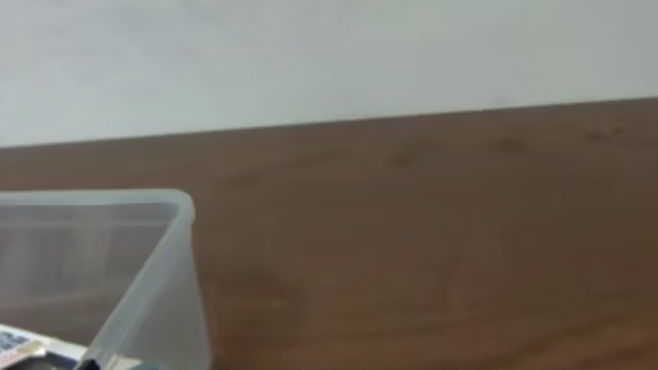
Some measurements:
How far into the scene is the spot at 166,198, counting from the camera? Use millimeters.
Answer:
325 mm.
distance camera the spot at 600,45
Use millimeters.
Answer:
568 mm.
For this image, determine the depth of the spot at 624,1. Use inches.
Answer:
21.5 in.
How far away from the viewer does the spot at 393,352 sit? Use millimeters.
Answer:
348 mm.
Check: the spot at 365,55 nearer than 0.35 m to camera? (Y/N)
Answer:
N.
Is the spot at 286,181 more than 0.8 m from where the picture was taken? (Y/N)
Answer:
N.
